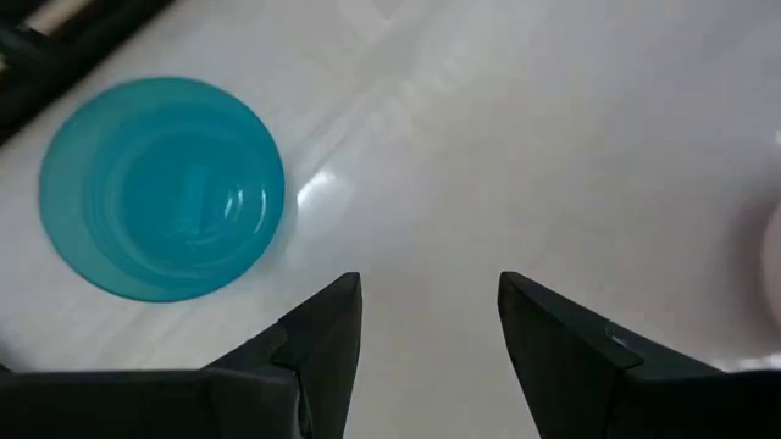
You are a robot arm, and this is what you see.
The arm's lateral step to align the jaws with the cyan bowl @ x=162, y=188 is 14.6 cm left.
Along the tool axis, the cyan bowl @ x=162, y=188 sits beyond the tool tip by 12.5 cm.
